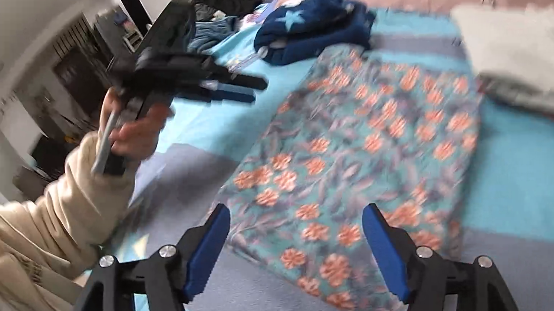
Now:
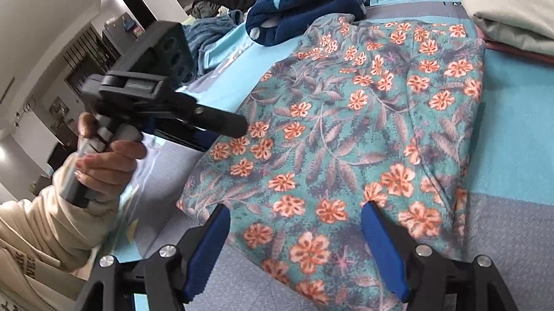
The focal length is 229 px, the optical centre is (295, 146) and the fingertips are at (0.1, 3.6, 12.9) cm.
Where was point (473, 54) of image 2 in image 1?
[472, 110]
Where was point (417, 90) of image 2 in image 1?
[424, 139]
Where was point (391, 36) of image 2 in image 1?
[401, 81]
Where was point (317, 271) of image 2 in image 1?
[342, 284]
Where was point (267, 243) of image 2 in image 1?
[301, 265]
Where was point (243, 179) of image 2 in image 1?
[270, 208]
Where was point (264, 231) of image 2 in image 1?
[298, 254]
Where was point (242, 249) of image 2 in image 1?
[279, 270]
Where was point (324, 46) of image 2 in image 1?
[334, 78]
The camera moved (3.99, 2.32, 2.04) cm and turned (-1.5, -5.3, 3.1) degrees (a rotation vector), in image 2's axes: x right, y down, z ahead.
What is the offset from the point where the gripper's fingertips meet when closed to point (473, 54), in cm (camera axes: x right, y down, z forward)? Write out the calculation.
In image 1: (472, 110)
Lens distortion: too large to triangulate
Depth by eye ≈ 12.5 cm
Right of the camera ≈ 13.8 cm
Down from the camera ≈ -7.2 cm
From the fingertips = (right, down, depth) - fingertips = (13.8, -7.2, 12.5) - (0.1, 3.6, 12.9) = (13.7, -10.8, -0.4) cm
Would closing now pinch that exact spot? no
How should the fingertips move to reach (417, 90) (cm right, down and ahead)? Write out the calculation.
In image 1: (424, 139)
Lens distortion: too large to triangulate
Depth by eye ≈ 15.2 cm
Right of the camera ≈ 9.3 cm
Down from the camera ≈ -4.3 cm
From the fingertips = (right, down, depth) - fingertips = (9.3, -4.3, 15.2) - (0.1, 3.6, 12.9) = (9.2, -7.9, 2.3) cm
Would closing now pinch that exact spot? no
